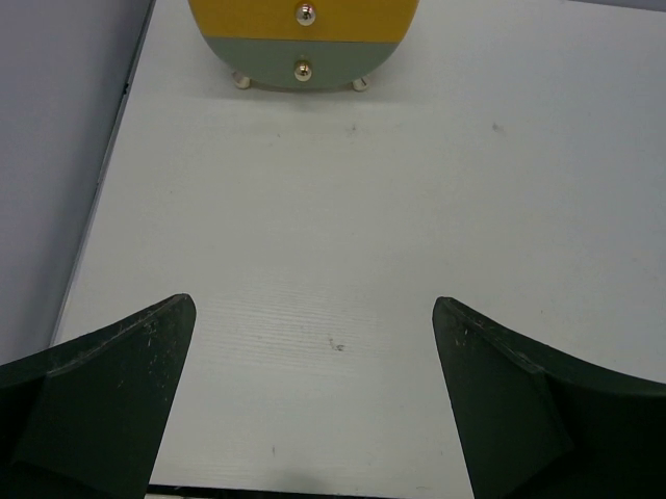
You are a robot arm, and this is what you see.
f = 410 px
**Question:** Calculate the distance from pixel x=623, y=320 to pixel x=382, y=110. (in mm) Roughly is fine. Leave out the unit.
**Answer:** 379

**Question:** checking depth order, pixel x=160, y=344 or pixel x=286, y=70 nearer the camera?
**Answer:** pixel x=160, y=344

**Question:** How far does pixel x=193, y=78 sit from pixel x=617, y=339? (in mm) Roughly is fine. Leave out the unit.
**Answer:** 599

